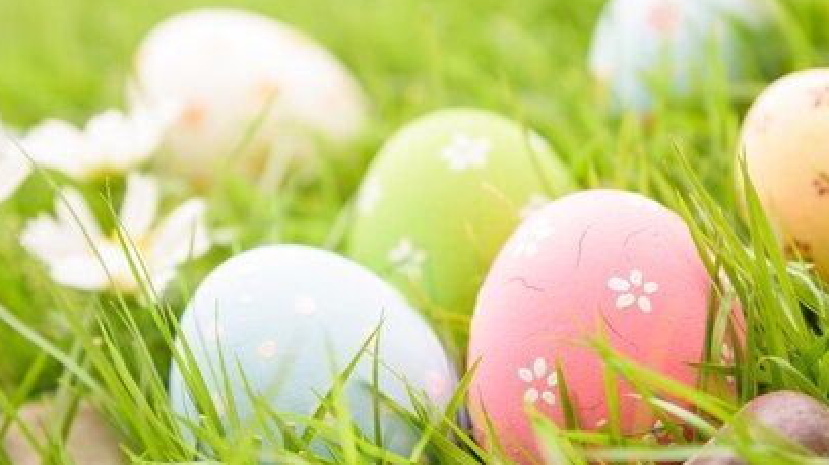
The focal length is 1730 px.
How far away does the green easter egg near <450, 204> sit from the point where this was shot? ~32.2 cm
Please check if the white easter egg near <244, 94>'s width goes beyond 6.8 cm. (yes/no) no
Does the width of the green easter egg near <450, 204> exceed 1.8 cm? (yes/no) yes
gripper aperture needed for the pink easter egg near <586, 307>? ~4.0 cm
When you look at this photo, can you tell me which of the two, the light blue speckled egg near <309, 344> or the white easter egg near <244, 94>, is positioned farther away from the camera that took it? the white easter egg
